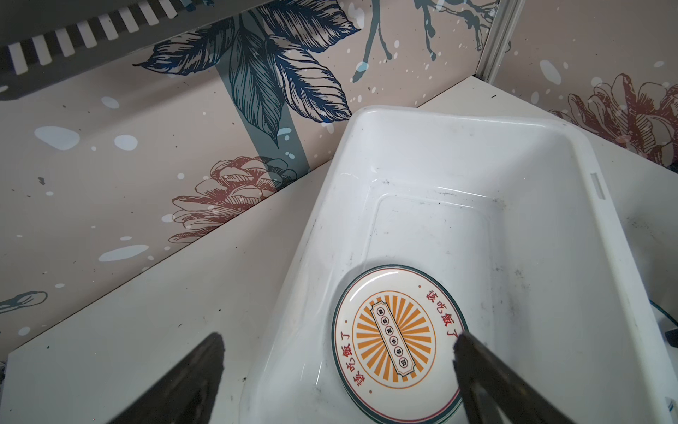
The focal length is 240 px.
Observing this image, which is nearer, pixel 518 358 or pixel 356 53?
pixel 518 358

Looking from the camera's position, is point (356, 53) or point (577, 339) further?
point (356, 53)

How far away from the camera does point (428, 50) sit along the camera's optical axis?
1.764 feet

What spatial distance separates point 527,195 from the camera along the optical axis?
0.36 meters

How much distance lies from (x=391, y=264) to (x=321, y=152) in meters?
0.28

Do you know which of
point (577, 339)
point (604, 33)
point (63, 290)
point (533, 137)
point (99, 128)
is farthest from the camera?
point (604, 33)

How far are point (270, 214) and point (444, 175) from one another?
13.43 inches

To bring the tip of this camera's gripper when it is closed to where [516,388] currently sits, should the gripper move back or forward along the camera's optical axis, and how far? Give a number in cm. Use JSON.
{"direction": "back", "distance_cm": 2.9}

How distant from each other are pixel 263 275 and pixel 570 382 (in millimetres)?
402

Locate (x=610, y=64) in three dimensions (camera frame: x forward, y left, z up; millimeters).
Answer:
(472, -545, 264)

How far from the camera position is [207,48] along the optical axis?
1.044 ft

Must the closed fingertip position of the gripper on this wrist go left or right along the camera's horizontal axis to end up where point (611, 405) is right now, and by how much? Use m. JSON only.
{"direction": "right", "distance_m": 0.220}

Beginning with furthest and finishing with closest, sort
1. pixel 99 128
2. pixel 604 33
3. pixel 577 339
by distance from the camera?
pixel 604 33 → pixel 99 128 → pixel 577 339

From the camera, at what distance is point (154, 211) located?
0.40 metres

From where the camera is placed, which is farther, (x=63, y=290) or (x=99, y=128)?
(x=63, y=290)

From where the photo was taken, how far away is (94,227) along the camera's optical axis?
365 mm

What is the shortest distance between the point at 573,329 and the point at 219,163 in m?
0.52

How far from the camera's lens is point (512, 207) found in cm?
39.8

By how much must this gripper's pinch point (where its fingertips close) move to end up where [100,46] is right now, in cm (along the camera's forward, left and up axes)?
(6.9, 16.3, 15.4)

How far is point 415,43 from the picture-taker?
1.663 ft

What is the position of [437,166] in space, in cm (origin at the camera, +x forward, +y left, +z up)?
(42.7, -18.0, 6.7)

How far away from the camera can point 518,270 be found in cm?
35.7

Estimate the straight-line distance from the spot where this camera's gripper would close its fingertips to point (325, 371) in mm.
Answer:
282

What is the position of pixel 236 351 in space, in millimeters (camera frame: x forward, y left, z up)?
(354, 151, -202)

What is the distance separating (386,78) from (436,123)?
0.694 ft

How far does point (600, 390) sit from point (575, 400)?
0.107 ft

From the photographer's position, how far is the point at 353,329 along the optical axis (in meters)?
0.34
